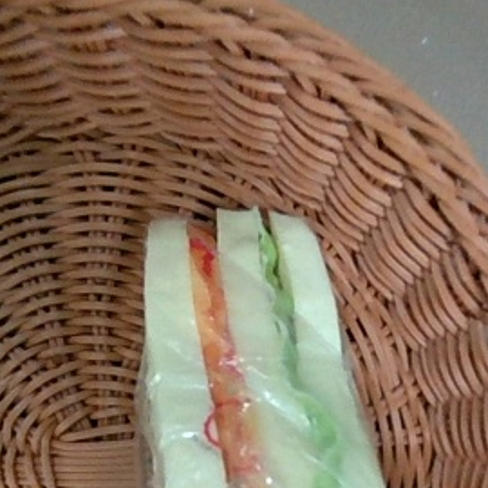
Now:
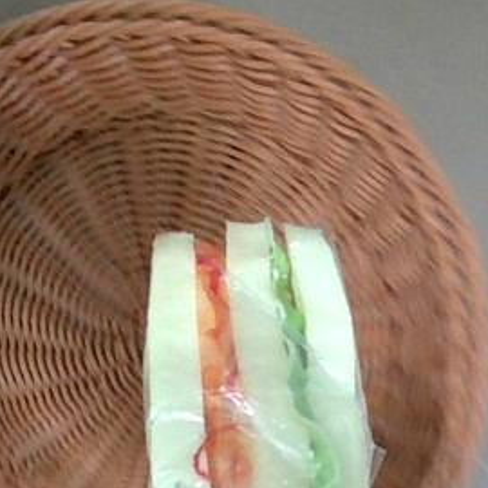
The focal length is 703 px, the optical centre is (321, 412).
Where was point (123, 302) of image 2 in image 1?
[35, 404]
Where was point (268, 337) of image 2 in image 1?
moved
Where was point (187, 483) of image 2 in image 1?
moved
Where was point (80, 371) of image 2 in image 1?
out of view
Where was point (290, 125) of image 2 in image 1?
[295, 162]
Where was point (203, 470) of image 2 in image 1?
moved
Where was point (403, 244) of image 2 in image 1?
[455, 345]
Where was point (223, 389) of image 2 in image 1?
moved
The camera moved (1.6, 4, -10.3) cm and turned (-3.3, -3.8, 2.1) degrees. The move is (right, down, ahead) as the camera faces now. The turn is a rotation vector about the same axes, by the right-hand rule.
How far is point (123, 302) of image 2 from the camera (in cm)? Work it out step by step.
Same point in image 1: (35, 404)
Lens distortion: small
Without the rotation = (35, 404) rotated by (3.3, 3.8, -2.1) degrees = (87, 374)
Parallax in y = 374 - 302 = 72 px
Pixels from centre = 374 - 412 = -38 px
Depth = (focal length · move down - pixels from centre · move ahead) / parallax = (703 · 4 - (-38) · (-10.3)) / 72 = (2812 - 391.4) / 72 = 2420.6 / 72 = 33.6 cm
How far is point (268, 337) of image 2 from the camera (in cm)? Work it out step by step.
Same point in image 1: it moved, so can't triangulate
Depth ≈ 13.8 cm
